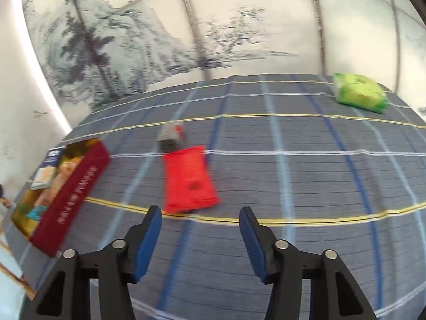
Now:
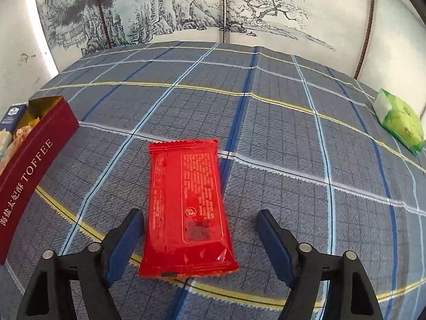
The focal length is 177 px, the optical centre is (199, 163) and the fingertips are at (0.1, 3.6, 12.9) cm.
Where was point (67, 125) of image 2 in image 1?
[103, 156]
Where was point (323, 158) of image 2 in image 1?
[277, 140]
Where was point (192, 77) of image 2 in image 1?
[184, 113]
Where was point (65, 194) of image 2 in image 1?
[111, 194]
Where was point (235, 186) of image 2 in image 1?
[216, 165]
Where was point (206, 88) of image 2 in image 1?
[193, 118]
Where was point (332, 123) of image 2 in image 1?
[287, 117]
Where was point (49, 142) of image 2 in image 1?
[93, 167]
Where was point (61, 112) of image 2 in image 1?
[99, 147]
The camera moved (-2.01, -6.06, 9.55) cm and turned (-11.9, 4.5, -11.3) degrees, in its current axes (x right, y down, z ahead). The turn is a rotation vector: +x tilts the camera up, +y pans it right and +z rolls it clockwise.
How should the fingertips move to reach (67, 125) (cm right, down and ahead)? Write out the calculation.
In image 1: (103, 156)
Lens distortion: too large to triangulate
Depth by eye ≈ 18.0 cm
Right of the camera ≈ -17.2 cm
Down from the camera ≈ -5.0 cm
From the fingertips = (right, down, depth) - fingertips = (-17.2, -5.0, 18.0) - (0.1, 3.6, 12.9) = (-17.3, -8.6, 5.1) cm
If I closed now, would that point be between the fingertips? no
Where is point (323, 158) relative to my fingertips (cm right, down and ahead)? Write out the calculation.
In image 1: (277, 140)
Lens distortion: too large to triangulate
Depth by eye ≈ 15.0 cm
Right of the camera ≈ 12.9 cm
Down from the camera ≈ -0.5 cm
From the fingertips = (right, down, depth) - fingertips = (12.9, -0.5, 15.0) - (0.1, 3.6, 12.9) = (12.8, -4.1, 2.1) cm
If I closed now, would that point be between the fingertips? no
